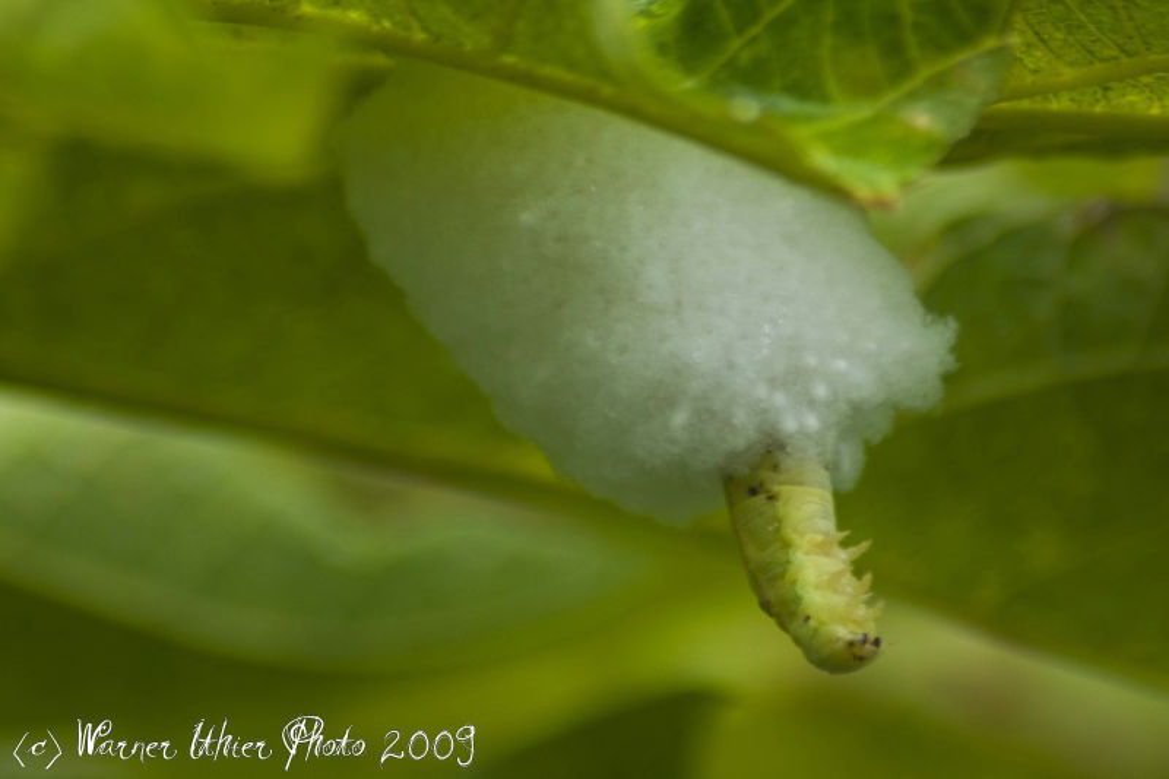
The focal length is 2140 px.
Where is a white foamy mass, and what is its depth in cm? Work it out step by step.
Location: (634, 288)
Edges: (341, 143), (924, 407)
Size in pixels = sqrt((924 - 341)^2 + (407 - 143)^2) = 640 px
True size ≈ 3.6 cm
Distance from the camera = focal length * true size / size in pixels = 2140 * 3.6 / 640 = 12.0 cm
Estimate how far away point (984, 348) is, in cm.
15.0
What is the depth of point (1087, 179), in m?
0.16
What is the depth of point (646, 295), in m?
0.12
